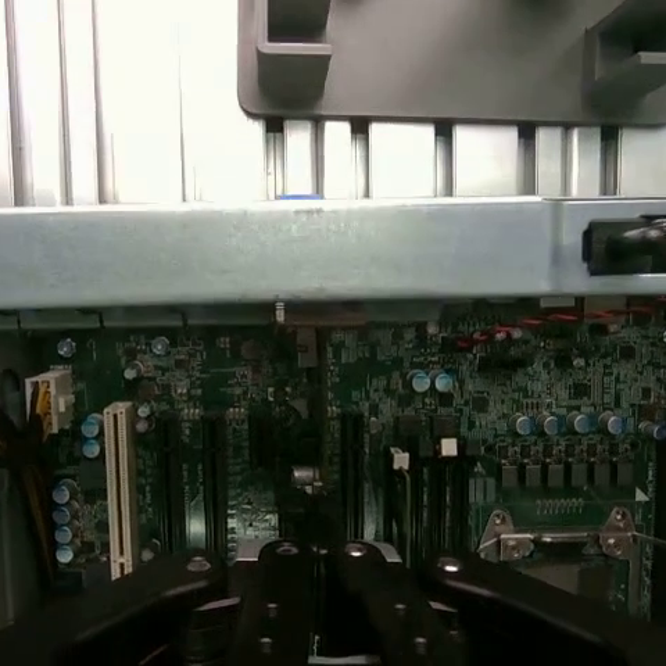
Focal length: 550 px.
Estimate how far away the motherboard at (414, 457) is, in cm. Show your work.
Physical size ≈ 27.8 cm
Edge pixels: (50, 457), (655, 457)
Size in pixels = 655 - 50 = 605 px
Distance = focal length · physical size / size in pixels = 550 · 27.8 / 605 = 25.3 cm
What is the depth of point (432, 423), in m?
0.245
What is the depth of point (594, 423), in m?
0.247
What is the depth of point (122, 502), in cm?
23.8
